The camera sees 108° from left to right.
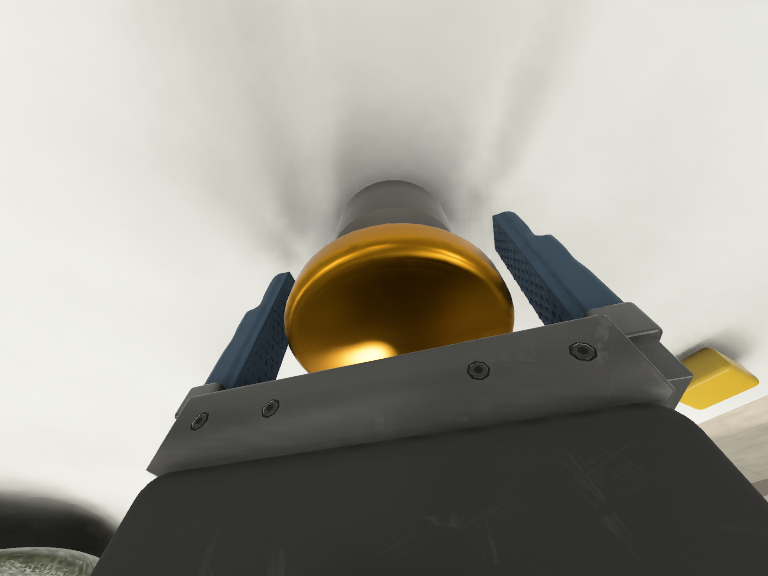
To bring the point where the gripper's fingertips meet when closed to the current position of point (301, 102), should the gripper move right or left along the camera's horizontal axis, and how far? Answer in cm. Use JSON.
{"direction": "left", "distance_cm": 4.2}

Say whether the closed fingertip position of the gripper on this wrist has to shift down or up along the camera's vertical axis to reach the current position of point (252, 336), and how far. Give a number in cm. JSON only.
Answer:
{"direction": "down", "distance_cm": 3.6}

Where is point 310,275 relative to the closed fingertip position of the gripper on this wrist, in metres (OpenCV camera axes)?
(-0.025, 0.011, -0.068)

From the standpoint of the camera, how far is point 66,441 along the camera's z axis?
13.21 inches

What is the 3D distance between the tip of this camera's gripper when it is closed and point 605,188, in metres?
0.126

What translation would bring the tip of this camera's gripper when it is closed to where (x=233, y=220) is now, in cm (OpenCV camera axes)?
(-9.2, -2.5, 1.3)

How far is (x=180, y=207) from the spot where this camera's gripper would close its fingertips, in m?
0.125

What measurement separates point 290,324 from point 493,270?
0.069m

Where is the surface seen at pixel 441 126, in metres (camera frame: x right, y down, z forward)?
(0.028, -0.079, 0.138)

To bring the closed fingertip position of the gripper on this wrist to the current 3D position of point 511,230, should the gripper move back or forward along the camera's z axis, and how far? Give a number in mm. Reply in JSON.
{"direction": "back", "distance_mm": 31}

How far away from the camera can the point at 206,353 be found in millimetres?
240

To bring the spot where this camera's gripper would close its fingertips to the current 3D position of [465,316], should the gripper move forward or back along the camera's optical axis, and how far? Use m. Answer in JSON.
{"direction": "back", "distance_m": 0.059}

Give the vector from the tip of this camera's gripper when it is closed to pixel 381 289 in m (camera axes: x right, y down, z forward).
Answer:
(-0.004, 0.016, -0.066)

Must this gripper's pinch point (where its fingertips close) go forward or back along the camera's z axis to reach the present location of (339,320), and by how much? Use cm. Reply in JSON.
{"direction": "back", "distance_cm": 5.8}

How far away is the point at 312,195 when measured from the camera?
0.158 meters

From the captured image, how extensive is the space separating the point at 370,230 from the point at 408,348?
0.151 feet

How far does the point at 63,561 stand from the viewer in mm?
415

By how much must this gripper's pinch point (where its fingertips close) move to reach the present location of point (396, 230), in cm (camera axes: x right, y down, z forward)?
(0.1, -0.2, -7.1)

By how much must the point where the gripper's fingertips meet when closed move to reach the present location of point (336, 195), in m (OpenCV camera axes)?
(-0.030, -0.037, 0.004)
